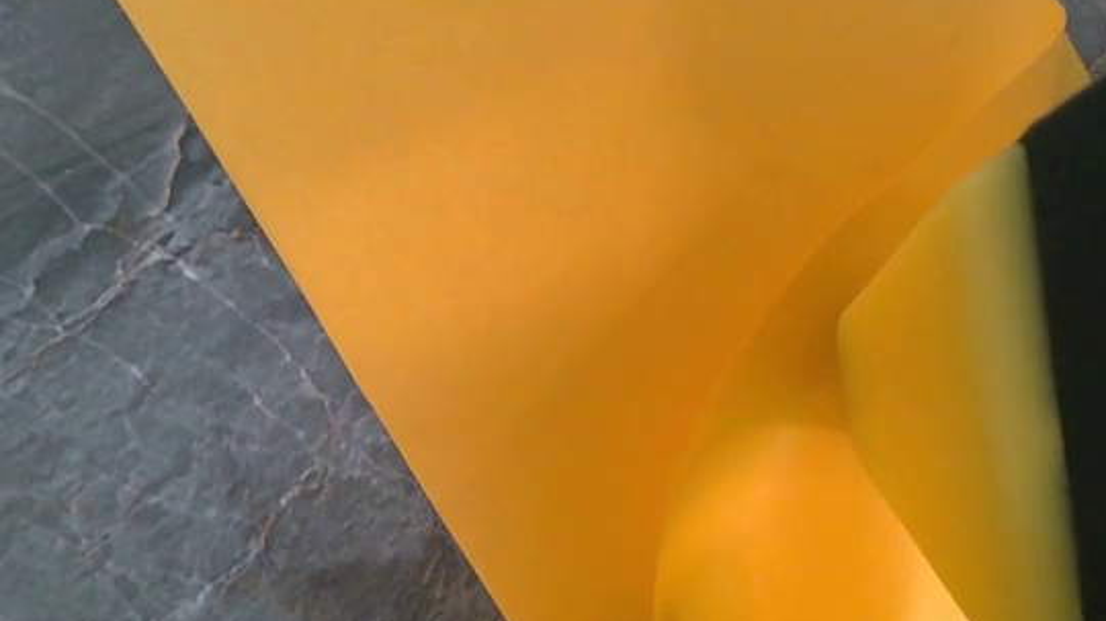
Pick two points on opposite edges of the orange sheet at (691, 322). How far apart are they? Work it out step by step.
Real span ≈ 9.3 cm
Edges: (427, 488), (1078, 80)
Span in pixels = sqrt((1078 - 427)^2 + (488 - 80)^2) = 768 px
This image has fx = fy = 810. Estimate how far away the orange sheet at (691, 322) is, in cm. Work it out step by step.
Distance from the camera = focal length * real span / span in pixels = 810 * 9.3 / 768 = 9.8 cm
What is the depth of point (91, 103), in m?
0.085
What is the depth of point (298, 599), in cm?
9.0
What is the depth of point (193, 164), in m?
0.087
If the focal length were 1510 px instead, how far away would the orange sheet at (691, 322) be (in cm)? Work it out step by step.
Distance from the camera = focal length * real span / span in pixels = 1510 * 9.3 / 768 = 18.3 cm
